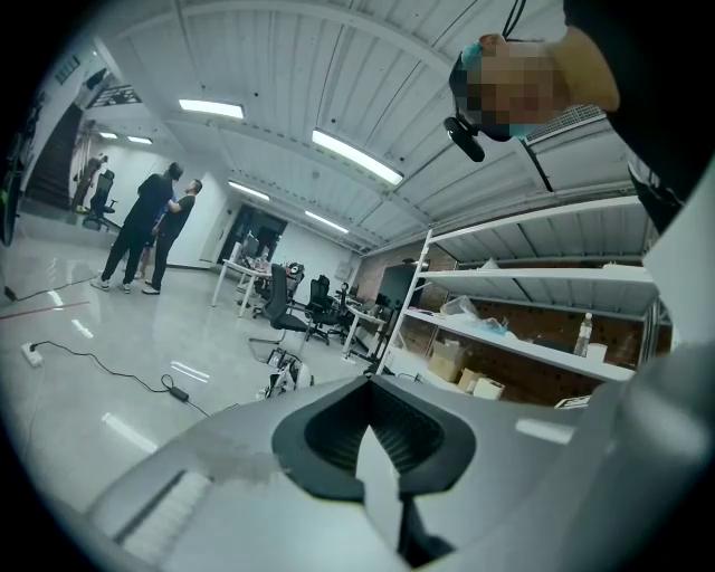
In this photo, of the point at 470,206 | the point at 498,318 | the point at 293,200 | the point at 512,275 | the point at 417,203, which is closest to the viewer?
the point at 512,275

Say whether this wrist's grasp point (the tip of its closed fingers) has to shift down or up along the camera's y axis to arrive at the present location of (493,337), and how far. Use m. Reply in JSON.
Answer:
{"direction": "down", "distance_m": 0.210}

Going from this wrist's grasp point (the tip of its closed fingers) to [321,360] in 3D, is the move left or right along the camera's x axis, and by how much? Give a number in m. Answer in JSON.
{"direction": "left", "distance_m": 0.522}

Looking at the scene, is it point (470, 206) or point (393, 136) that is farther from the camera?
point (470, 206)

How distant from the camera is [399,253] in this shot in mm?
3643

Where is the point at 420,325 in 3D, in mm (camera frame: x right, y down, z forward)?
(816, 477, 2262)

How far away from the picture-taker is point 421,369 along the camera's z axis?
1.187 m

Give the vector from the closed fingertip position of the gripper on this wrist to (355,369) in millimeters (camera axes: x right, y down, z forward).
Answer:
(-89, 986, 2032)

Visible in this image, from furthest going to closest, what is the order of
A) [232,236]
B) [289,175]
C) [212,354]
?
[232,236] > [289,175] > [212,354]

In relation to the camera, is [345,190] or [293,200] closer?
[345,190]

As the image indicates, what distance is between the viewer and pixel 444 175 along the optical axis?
6.071 feet

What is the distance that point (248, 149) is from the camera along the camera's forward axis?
2.257m

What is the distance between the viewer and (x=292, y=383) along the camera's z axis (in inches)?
33.36

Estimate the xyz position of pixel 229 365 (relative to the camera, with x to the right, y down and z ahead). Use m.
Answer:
(-1.082, 0.610, 1.113)

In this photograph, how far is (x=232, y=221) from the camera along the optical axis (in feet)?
13.677

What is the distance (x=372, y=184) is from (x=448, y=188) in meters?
1.129

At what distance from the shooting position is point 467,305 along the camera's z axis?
1.193m

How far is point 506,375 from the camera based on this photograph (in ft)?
3.478

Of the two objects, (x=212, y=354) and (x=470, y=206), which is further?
(x=470, y=206)

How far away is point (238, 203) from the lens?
4.146 metres

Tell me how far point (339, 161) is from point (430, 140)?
138.4 cm

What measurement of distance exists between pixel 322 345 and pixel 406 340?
50.91 inches

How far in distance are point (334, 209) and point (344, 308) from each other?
8.111ft

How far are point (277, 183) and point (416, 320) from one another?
4.170 metres

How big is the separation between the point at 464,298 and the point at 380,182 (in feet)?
7.260

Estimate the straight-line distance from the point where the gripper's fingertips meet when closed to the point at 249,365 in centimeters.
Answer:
163.1

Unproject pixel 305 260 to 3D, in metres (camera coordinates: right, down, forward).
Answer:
(-1.580, -0.860, 4.573)
